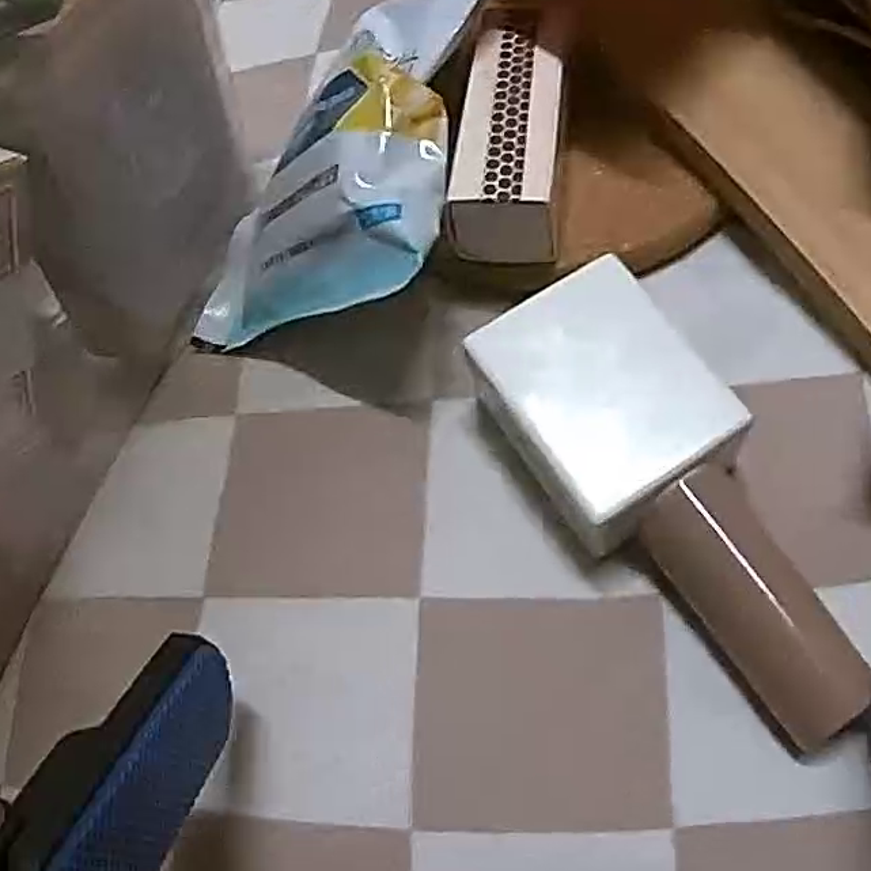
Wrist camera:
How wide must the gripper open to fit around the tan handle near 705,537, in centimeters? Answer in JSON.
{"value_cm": 1.6}
